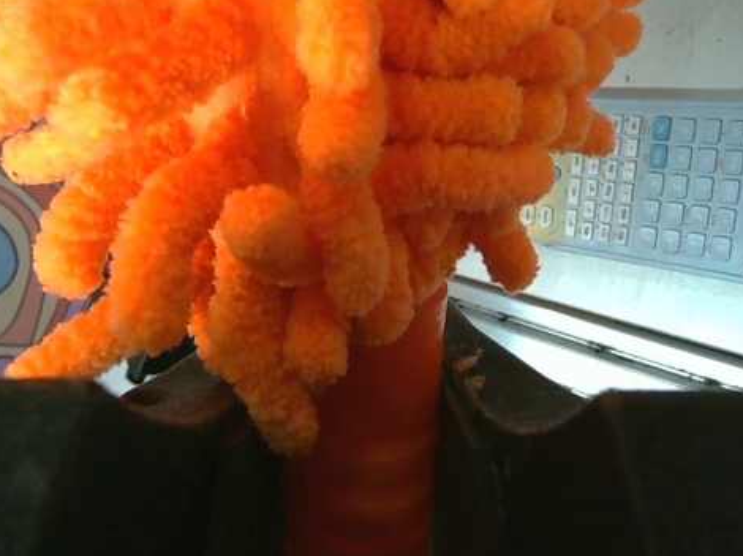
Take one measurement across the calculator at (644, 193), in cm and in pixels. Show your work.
True size ≈ 8.2 cm
Edges: (634, 261), (661, 93)
Apparent size = √((661 - 634)² + (261 - 93)²) = 170 px
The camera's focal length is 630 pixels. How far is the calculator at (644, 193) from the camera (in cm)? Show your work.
Distance from the camera = focal length · true size / apparent size = 630 · 8.2 / 170 = 30.4 cm
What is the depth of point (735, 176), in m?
0.277
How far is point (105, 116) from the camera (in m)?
0.061
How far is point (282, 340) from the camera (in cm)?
7.2
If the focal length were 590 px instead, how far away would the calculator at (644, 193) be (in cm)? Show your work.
Distance from the camera = focal length · true size / apparent size = 590 · 8.2 / 170 = 28.5 cm
